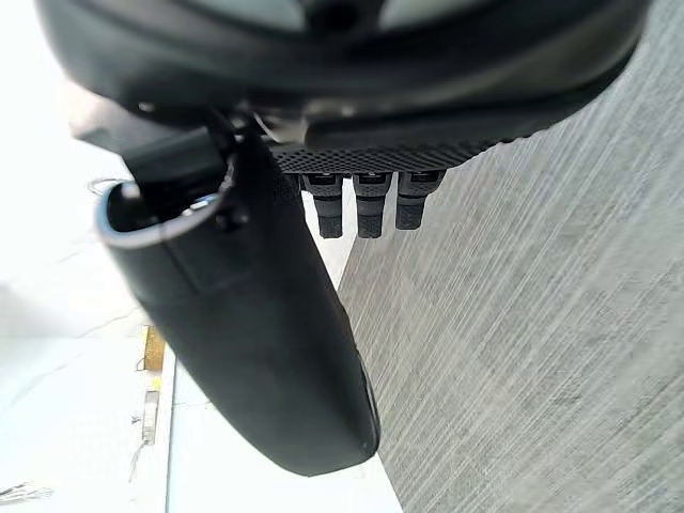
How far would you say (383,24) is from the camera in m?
0.043

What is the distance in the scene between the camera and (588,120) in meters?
0.656

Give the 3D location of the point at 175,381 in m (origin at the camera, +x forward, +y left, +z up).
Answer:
(1.159, 0.617, -0.426)

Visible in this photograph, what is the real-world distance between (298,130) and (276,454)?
0.062 meters

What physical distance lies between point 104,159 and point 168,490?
1.248 meters

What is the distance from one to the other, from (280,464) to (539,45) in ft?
0.283

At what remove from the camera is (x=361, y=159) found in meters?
0.089

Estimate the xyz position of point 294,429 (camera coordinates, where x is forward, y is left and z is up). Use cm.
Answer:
(6.1, 1.0, -3.2)

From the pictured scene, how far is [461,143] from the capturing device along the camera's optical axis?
6.9 centimetres

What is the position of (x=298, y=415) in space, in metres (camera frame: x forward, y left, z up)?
(0.060, 0.009, -0.028)

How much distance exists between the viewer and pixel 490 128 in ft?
0.202

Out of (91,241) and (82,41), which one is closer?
(82,41)

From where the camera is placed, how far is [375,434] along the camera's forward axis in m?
0.076

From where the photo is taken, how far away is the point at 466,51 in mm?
47

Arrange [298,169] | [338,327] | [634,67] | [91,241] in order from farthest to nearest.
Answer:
1. [91,241]
2. [634,67]
3. [298,169]
4. [338,327]

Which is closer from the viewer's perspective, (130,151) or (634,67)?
(130,151)

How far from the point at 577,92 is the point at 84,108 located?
0.270ft

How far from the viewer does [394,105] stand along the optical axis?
0.054 metres

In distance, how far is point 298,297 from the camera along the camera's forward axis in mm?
54

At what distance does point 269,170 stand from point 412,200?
5.11 inches

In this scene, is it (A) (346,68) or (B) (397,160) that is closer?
(A) (346,68)

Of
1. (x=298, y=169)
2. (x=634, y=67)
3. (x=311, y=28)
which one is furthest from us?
(x=634, y=67)

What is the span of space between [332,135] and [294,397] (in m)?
0.049
